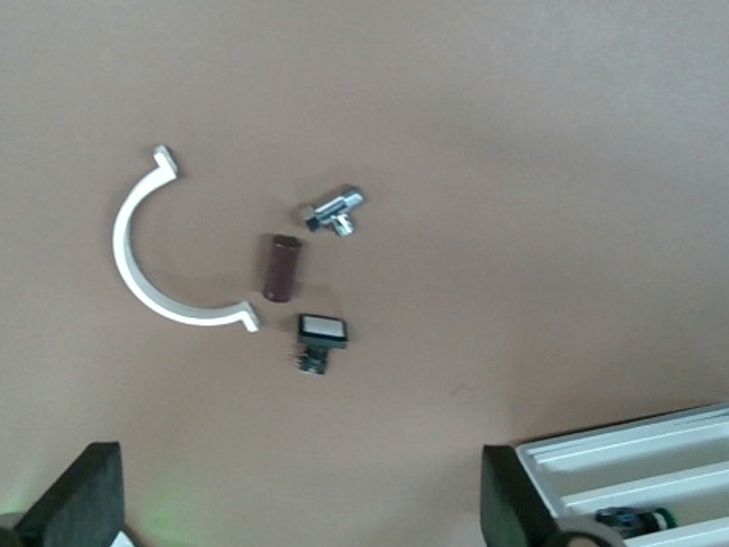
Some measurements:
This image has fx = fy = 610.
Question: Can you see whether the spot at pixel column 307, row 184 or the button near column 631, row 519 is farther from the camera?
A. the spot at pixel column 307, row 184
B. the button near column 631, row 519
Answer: B. the button near column 631, row 519

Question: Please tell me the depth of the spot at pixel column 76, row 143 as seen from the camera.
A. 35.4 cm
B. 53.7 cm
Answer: B. 53.7 cm

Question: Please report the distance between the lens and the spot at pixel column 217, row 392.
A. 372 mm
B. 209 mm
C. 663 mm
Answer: C. 663 mm

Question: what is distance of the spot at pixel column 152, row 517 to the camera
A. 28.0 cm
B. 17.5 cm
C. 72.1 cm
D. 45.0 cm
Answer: C. 72.1 cm

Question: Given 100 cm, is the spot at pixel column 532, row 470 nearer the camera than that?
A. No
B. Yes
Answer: B. Yes

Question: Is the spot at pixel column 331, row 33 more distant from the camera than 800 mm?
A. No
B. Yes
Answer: A. No

